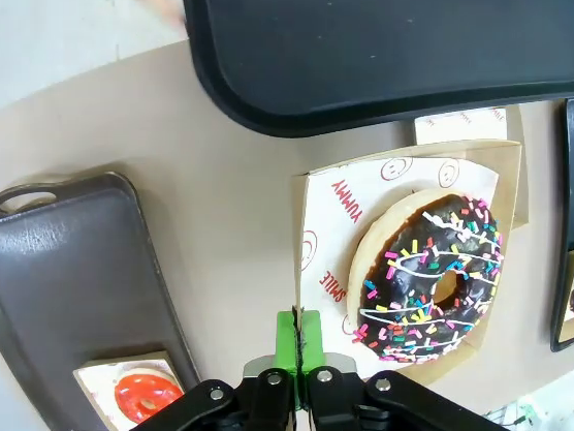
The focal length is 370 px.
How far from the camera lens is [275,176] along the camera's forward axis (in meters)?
0.36

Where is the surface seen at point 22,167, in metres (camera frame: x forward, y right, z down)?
(0.341, -0.295, -0.053)

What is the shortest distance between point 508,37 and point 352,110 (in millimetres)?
135

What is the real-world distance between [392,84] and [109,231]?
12.13 inches

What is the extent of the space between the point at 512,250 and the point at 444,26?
12.26 inches

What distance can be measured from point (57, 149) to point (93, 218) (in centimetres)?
8.5

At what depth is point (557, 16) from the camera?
212 mm

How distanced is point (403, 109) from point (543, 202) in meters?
0.30

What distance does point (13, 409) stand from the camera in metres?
0.44

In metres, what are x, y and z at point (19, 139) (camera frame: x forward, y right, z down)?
(0.332, -0.296, -0.085)

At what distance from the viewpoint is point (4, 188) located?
0.34 m

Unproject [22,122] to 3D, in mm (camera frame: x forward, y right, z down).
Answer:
(328, -290, -102)

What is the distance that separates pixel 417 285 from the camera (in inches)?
5.82

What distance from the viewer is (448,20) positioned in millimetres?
211

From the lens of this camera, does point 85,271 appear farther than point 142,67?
Yes

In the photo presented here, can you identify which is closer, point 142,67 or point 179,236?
point 142,67

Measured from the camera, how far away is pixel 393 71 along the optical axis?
0.716 ft

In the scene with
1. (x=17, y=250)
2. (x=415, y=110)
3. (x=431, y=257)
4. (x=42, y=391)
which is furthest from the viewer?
(x=42, y=391)

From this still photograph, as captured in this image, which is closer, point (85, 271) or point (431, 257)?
point (431, 257)

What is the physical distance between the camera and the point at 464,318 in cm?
16.0

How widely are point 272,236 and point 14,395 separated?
0.49 meters

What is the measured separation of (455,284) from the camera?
15.9 centimetres

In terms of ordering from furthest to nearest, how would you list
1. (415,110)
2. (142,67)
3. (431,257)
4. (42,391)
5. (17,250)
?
(42,391), (17,250), (142,67), (415,110), (431,257)
